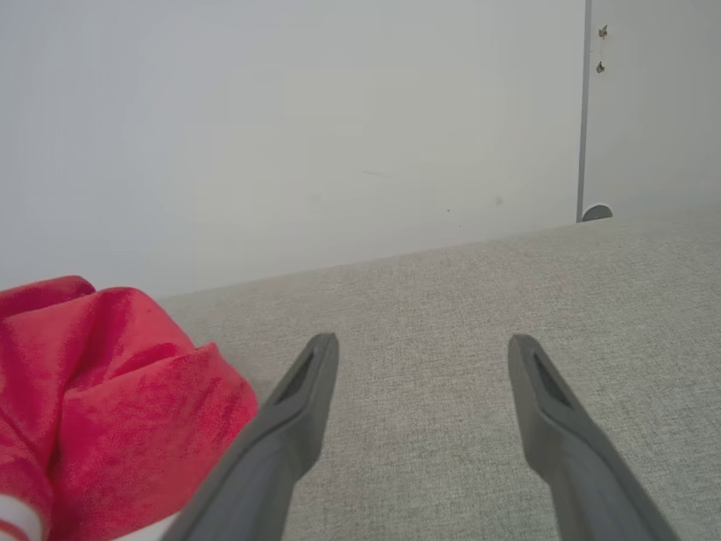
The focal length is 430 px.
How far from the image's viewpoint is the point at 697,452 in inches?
5.97

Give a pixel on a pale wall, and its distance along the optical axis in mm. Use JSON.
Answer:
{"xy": [209, 114], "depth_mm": 480}

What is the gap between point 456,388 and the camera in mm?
209

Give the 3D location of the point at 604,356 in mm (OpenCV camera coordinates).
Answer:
(122, 43, 204)

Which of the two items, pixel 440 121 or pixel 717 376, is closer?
pixel 717 376

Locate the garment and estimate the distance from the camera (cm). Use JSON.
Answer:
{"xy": [33, 395], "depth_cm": 17.3}

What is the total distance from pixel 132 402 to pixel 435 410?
0.403ft

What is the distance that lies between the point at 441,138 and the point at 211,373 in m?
0.393

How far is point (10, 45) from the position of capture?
1.476ft

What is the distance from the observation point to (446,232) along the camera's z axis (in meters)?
0.543

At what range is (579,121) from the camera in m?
0.479

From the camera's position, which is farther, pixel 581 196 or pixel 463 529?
pixel 581 196

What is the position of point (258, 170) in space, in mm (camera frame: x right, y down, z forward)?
(-113, -113, 507)

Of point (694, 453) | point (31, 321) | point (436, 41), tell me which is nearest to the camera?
point (694, 453)

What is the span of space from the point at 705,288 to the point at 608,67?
34.0cm

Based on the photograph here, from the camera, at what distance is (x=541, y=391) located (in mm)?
81

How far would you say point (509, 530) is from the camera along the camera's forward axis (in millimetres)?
150

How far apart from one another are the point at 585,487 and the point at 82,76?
1.824ft

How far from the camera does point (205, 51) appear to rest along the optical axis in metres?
0.449
